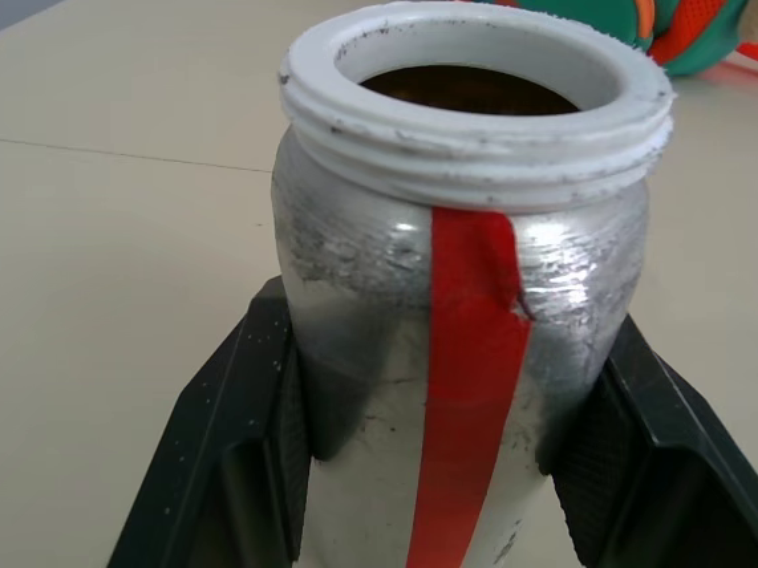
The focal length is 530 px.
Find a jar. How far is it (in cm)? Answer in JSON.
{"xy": [473, 317], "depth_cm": 5.4}
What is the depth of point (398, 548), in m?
0.079
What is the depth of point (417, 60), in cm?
6.9
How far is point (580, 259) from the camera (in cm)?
5.5
